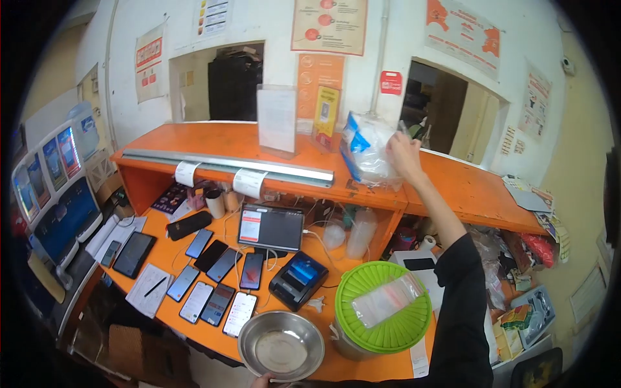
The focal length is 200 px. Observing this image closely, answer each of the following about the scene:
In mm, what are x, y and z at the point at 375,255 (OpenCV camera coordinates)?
(209, 206, 659)

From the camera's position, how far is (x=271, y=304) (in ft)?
1.922

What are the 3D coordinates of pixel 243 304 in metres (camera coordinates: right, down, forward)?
(-0.244, 0.359, 0.564)

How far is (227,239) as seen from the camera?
81.1cm

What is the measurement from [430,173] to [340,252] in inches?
18.87

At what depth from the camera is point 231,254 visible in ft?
2.461

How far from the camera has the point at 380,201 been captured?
48.3 centimetres

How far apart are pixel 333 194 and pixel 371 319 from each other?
306mm

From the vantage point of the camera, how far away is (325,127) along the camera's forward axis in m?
0.646

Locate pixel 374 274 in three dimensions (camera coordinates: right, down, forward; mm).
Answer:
(152, 201, 473)

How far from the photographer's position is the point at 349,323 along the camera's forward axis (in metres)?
0.356

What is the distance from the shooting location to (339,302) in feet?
1.288

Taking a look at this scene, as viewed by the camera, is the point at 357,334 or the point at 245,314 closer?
the point at 357,334

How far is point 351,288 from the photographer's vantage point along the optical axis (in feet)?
1.425

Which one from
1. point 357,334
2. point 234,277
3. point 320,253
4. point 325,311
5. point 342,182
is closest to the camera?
point 357,334

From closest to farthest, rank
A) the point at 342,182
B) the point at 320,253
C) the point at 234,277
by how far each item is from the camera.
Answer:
1. the point at 342,182
2. the point at 234,277
3. the point at 320,253

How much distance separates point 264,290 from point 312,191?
1.341 ft

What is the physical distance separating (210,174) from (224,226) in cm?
43.6

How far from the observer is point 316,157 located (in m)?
0.614

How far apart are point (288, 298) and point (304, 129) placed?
0.614 m

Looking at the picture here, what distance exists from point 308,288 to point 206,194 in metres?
0.640

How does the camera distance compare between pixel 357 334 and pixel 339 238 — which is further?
pixel 339 238

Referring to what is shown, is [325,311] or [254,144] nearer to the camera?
[325,311]
